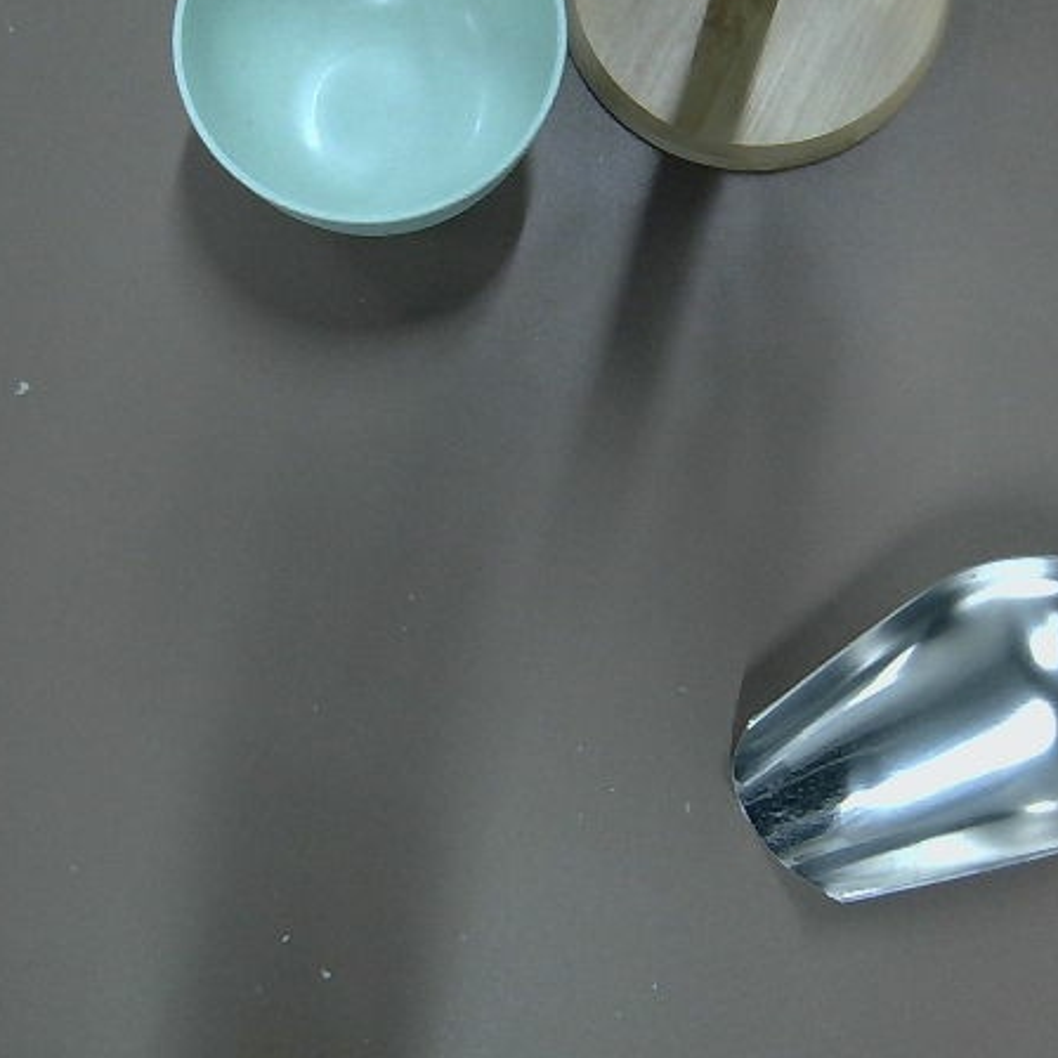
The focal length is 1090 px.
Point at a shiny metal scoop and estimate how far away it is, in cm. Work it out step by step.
Pixel: (1011, 719)
Edge pixels: (949, 578), (1020, 860)
Size in the image = √((1020 − 949)² + (860 − 578)²) = 291 px
True size ≈ 9.9 cm
Depth = focal length × true size ÷ size in the image = 1090 × 9.9 ÷ 291 = 37.1 cm
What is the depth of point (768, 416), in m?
0.41
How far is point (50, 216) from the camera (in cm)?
42.6
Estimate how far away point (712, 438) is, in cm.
41.0
